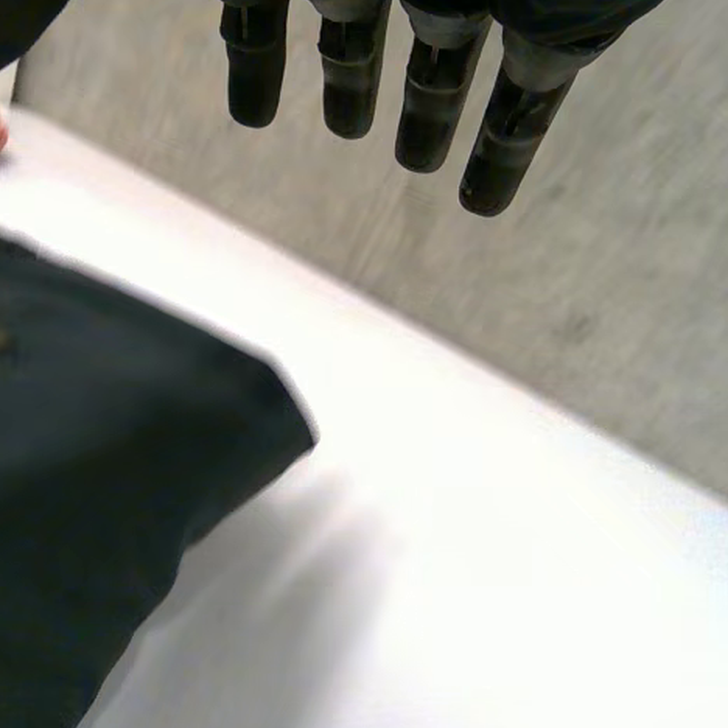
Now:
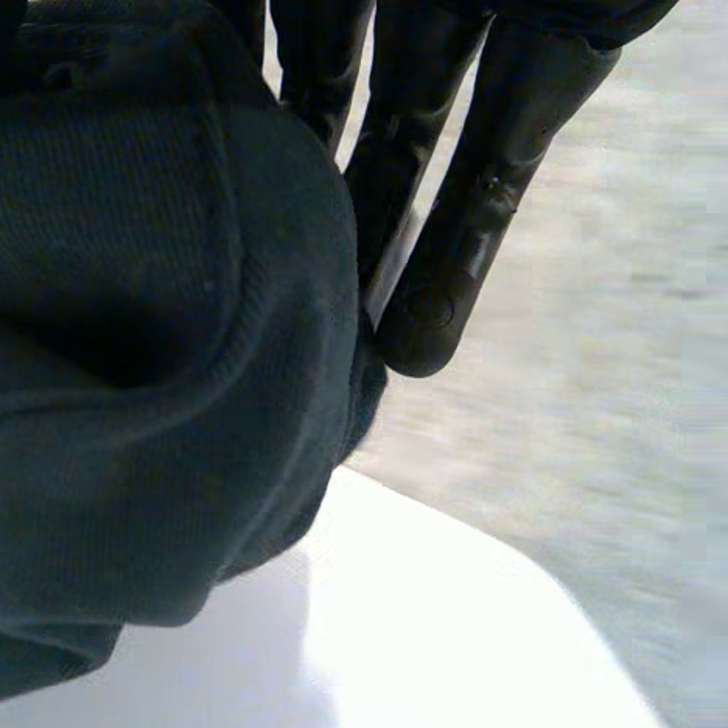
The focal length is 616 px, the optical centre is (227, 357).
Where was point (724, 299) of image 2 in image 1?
out of view
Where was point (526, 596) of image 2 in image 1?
out of view
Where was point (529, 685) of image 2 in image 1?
out of view
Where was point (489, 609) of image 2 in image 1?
out of view
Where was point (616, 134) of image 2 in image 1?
out of view
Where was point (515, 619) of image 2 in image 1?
out of view
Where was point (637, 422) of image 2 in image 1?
out of view
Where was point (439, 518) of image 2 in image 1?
out of view
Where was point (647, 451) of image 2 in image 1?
out of view
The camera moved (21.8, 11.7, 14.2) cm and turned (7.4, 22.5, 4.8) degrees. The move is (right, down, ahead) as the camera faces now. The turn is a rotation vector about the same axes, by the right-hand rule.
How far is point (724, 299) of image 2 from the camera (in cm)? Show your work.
Same point in image 1: out of view, so can't triangulate
Depth ≈ 39.8 cm
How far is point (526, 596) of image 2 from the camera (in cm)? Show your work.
Same point in image 1: out of view, so can't triangulate
Depth ≈ 35.3 cm
